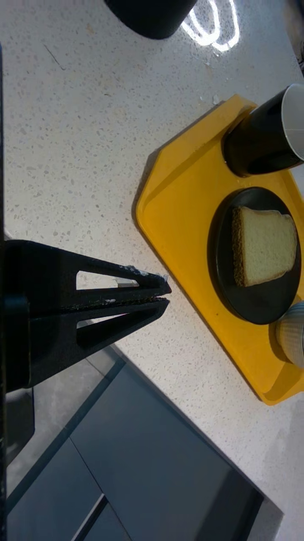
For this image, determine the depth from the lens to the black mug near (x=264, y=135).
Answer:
321 mm
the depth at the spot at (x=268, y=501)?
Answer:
480 mm
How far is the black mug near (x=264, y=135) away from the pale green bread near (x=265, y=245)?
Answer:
150 mm
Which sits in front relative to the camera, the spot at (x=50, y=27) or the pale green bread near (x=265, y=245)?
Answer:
the spot at (x=50, y=27)
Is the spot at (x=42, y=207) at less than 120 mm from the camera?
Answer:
no
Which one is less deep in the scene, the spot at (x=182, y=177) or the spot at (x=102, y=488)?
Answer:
the spot at (x=182, y=177)
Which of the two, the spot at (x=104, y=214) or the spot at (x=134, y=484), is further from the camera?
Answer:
the spot at (x=134, y=484)
